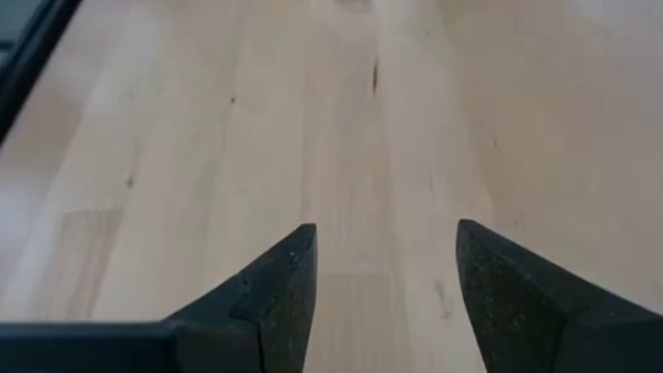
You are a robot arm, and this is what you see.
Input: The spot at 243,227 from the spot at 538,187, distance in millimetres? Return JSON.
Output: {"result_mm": 146}
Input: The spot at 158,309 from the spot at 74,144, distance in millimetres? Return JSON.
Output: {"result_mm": 124}
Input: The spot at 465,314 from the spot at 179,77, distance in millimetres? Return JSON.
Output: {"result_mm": 218}
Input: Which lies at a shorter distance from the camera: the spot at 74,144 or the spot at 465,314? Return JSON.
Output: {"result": "spot at 465,314"}
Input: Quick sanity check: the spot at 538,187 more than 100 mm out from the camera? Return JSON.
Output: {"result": true}
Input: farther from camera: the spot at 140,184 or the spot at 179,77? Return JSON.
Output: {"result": "spot at 179,77"}
